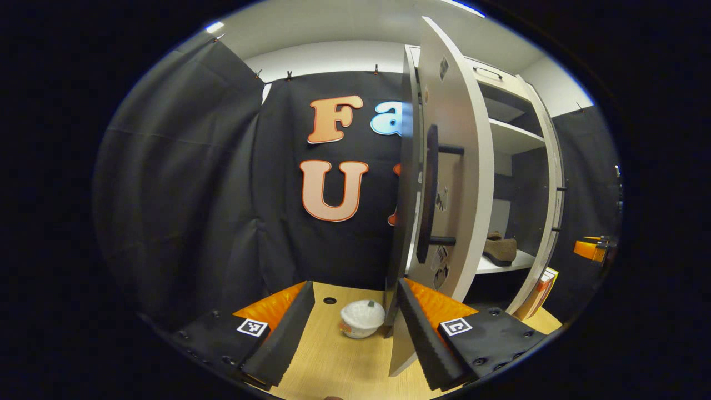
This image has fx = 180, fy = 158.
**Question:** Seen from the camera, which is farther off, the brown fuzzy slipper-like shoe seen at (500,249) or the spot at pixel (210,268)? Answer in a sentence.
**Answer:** Of the brown fuzzy slipper-like shoe seen at (500,249) and the spot at pixel (210,268), the one farther from the camera is the spot at pixel (210,268).

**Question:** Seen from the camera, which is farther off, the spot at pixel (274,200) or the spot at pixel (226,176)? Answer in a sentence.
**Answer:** Of the spot at pixel (274,200) and the spot at pixel (226,176), the one farther from the camera is the spot at pixel (274,200).

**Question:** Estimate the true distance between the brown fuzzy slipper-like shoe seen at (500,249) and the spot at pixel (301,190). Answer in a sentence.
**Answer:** The Euclidean distance from the brown fuzzy slipper-like shoe seen at (500,249) to the spot at pixel (301,190) measures 914 millimeters.

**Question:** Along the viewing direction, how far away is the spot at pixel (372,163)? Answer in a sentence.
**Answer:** The distance from the camera to the spot at pixel (372,163) is 832 millimeters.

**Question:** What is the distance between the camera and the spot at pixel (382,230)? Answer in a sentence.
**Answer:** The camera sees the spot at pixel (382,230) at a depth of 881 millimeters.

